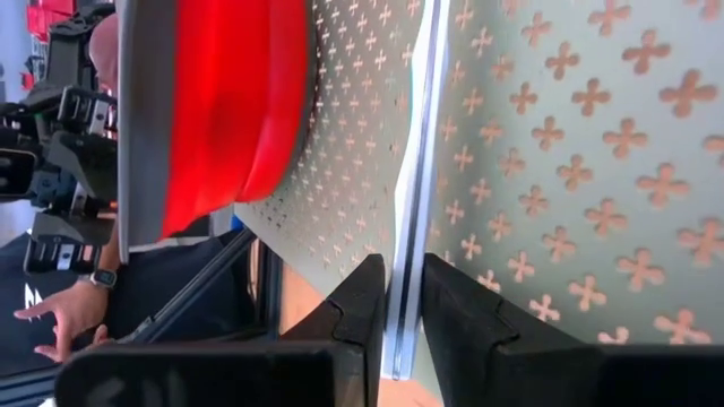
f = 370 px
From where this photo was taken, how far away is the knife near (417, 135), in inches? 4.0 inches
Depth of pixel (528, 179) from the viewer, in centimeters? 8.9 centimeters
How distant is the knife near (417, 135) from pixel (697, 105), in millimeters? 57 millimeters
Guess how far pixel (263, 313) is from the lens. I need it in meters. 0.666 meters
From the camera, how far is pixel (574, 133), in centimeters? 8.0 centimeters
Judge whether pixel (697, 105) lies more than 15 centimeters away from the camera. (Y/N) N
